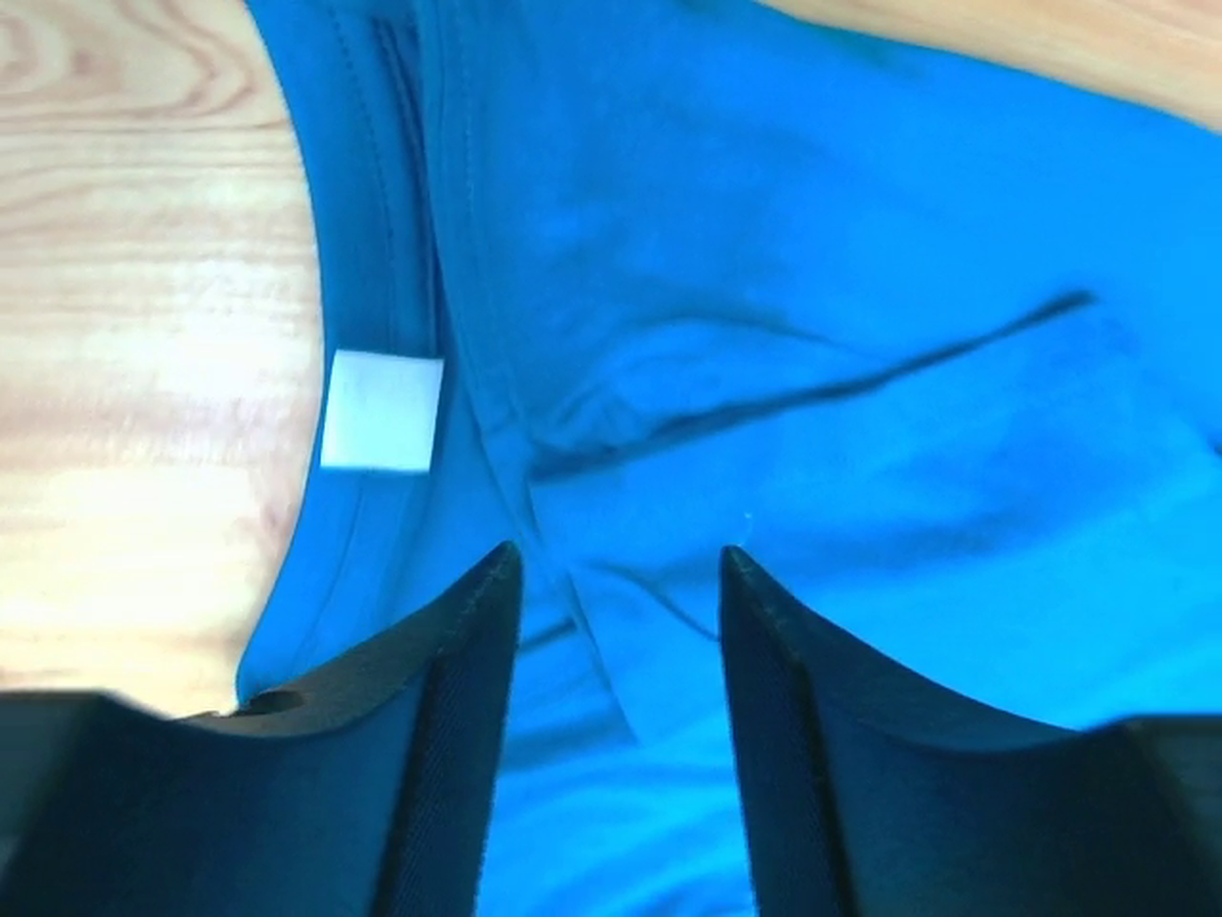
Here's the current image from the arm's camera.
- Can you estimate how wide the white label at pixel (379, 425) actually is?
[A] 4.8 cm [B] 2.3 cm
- B
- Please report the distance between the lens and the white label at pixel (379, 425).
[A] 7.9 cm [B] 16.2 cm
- B
